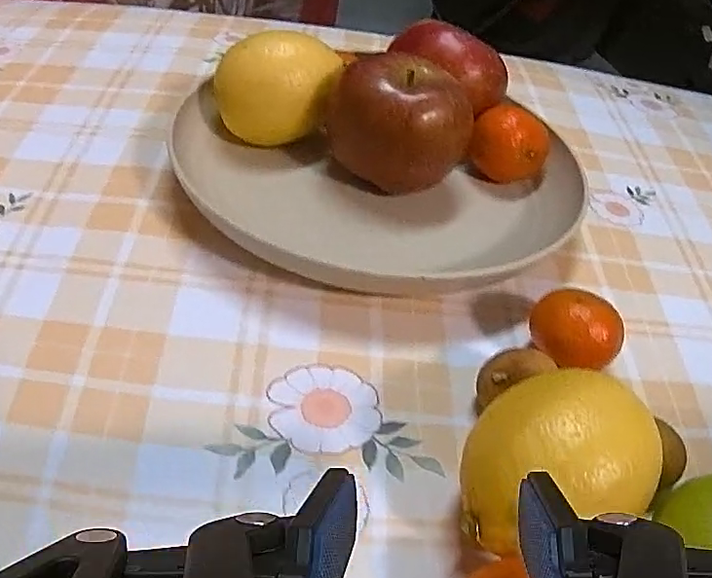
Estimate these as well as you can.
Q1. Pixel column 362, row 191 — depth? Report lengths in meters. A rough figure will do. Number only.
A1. 0.34

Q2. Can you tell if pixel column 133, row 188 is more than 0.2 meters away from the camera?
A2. yes

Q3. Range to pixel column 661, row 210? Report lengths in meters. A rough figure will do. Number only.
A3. 0.38

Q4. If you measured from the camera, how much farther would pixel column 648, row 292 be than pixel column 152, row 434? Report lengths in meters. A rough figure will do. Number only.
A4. 0.09

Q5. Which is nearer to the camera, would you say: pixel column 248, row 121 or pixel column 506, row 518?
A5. pixel column 506, row 518

